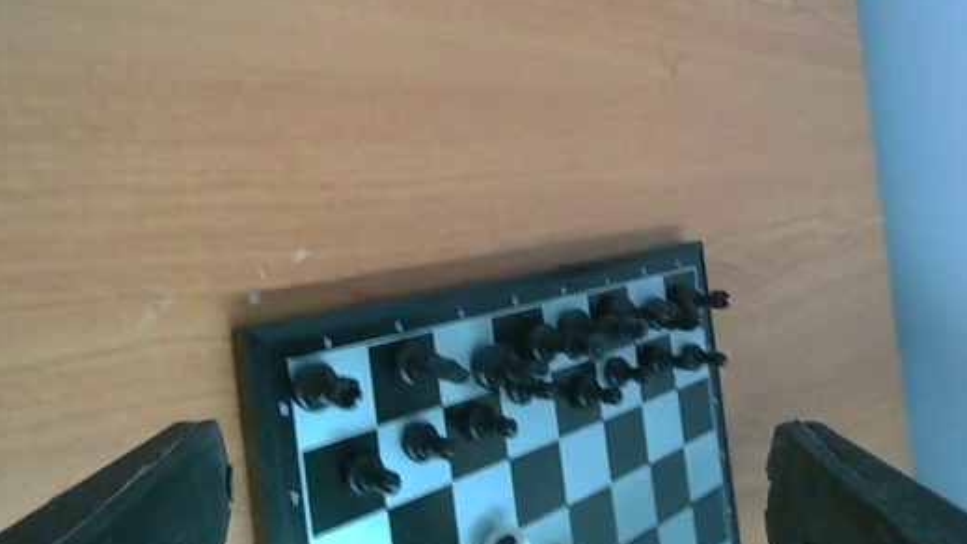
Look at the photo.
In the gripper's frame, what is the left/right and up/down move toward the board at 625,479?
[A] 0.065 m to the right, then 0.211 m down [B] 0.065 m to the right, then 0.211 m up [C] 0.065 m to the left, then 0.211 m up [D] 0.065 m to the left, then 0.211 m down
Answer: A
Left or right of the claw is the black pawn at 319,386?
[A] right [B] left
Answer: B
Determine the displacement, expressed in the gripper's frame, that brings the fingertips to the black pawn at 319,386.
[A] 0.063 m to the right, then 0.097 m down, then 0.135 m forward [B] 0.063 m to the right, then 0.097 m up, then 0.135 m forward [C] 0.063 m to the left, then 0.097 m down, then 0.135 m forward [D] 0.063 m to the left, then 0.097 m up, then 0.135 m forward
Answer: C
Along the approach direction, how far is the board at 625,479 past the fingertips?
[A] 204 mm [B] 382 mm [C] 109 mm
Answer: A
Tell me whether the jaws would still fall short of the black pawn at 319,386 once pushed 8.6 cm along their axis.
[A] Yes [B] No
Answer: A
